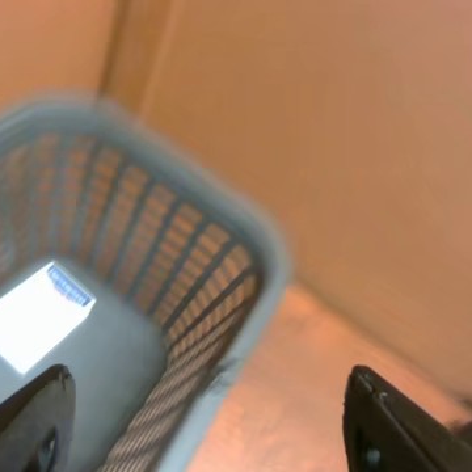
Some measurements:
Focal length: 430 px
How far the fingers are from the grey basket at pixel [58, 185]?

About 444 millimeters

